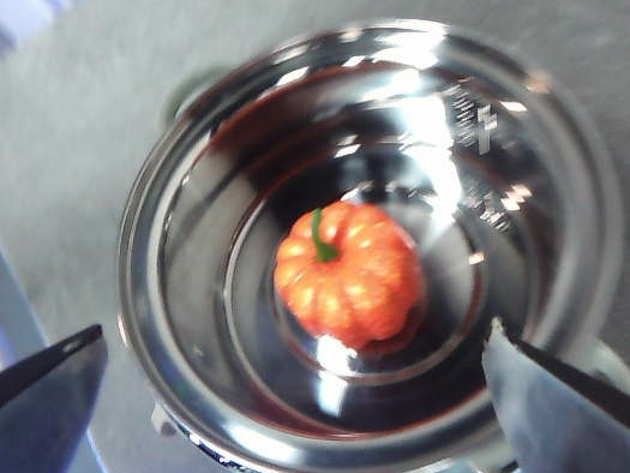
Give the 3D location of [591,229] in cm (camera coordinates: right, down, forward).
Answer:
(11.3, -0.3, 22.6)

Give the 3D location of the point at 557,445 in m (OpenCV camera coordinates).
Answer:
(0.040, 0.035, 0.091)

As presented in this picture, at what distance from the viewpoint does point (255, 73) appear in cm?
30.6

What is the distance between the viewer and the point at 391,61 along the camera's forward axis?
0.953ft

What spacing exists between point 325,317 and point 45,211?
35.8 centimetres

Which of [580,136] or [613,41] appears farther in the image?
[613,41]

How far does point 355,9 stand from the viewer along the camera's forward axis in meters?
0.509

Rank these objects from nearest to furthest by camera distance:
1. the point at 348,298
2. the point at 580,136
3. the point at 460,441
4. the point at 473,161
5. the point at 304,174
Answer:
the point at 460,441 < the point at 580,136 < the point at 348,298 < the point at 473,161 < the point at 304,174

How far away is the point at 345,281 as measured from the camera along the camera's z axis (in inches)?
10.72

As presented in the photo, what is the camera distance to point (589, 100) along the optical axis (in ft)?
1.298

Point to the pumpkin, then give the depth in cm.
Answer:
[348, 271], 27.3 cm

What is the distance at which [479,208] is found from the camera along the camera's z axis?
34.1cm

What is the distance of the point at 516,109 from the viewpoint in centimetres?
26.6

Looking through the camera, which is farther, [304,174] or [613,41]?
[613,41]

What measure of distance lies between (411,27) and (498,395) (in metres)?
0.218

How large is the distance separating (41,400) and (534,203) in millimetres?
252

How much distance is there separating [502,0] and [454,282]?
262 mm

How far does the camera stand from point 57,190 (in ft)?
1.695
